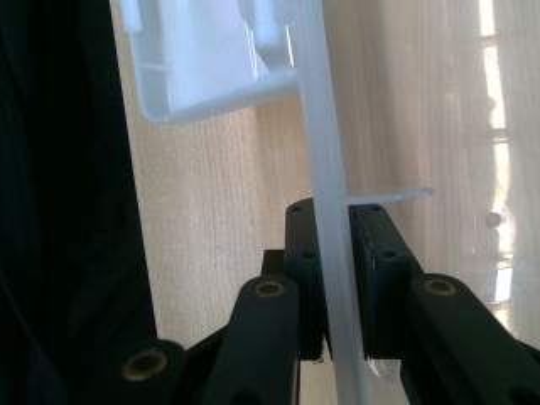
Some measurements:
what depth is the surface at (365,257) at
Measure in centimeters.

Around 7.1 centimeters.

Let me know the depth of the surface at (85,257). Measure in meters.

About 0.225 meters from the camera.

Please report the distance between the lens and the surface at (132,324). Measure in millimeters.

About 241 millimeters from the camera.

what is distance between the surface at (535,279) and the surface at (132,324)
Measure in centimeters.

Roughly 22.7 centimeters.

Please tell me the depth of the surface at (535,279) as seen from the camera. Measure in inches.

I'd say 5.9 inches.

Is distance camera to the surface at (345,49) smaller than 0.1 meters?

no

